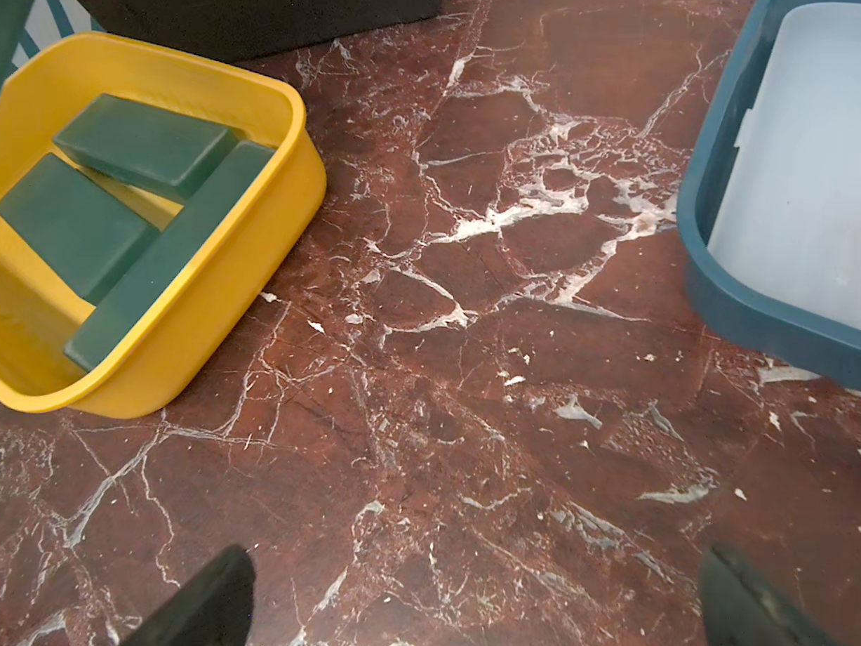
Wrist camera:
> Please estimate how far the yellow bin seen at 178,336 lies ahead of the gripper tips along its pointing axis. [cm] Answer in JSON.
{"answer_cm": 18.3}
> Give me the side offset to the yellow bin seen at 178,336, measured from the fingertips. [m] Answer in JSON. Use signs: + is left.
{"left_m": 0.179}
